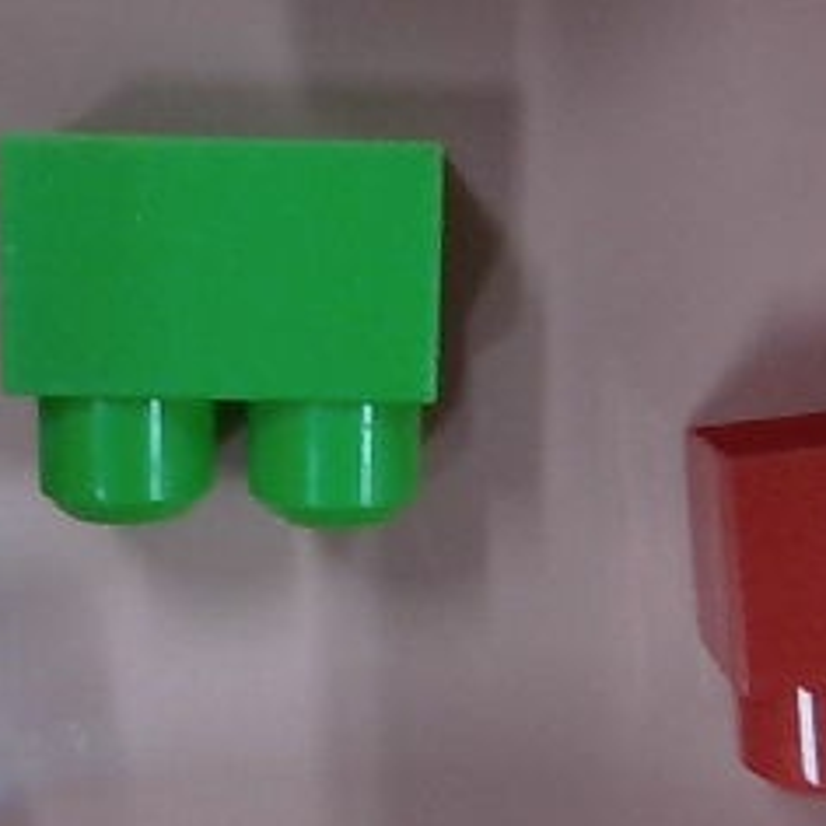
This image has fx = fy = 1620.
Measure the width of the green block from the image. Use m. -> Around 0.06 m
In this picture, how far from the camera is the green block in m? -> Around 0.24 m
